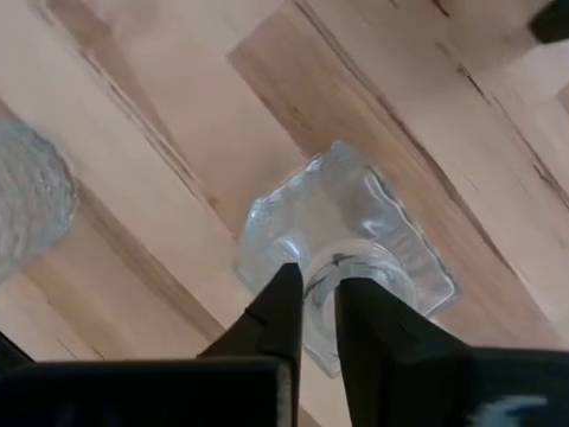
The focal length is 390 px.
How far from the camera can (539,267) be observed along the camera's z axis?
187mm

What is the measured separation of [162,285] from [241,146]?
0.258ft

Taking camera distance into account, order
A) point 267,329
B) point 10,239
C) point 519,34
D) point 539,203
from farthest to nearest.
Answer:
1. point 539,203
2. point 519,34
3. point 10,239
4. point 267,329

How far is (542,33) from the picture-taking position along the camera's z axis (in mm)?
156

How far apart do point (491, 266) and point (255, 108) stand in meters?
0.134

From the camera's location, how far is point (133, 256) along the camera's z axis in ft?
0.602

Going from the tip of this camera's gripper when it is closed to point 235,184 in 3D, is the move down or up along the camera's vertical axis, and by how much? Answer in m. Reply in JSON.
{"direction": "up", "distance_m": 0.032}

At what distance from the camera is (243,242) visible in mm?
181

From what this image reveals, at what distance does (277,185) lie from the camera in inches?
6.84

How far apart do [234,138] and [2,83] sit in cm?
10.0

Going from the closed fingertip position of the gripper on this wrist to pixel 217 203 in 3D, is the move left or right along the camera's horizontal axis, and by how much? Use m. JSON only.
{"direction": "left", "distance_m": 0.040}

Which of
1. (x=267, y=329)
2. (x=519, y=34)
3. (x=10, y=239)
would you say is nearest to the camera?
(x=267, y=329)

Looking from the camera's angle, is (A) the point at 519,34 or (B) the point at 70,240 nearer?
(A) the point at 519,34

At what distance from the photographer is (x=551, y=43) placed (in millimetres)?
157

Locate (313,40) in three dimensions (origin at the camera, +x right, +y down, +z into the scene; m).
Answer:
(0.012, -0.070, 0.156)

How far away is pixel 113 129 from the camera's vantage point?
16.6cm

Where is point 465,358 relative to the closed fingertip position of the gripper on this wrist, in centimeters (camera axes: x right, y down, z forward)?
(1.1, -0.3, -6.6)

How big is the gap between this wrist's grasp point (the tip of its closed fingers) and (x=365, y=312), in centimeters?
3.5

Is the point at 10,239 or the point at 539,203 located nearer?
the point at 10,239

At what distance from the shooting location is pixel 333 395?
0.208m

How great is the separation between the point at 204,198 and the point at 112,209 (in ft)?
0.143

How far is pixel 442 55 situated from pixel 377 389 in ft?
0.459

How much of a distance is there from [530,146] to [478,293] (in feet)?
0.240

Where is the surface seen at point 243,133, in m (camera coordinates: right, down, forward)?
(-0.018, -0.035, 0.167)

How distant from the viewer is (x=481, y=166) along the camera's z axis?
17.2 centimetres

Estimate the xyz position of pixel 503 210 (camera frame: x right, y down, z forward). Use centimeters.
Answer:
(10.1, -0.1, 17.8)

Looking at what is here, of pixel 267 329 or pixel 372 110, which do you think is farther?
pixel 372 110
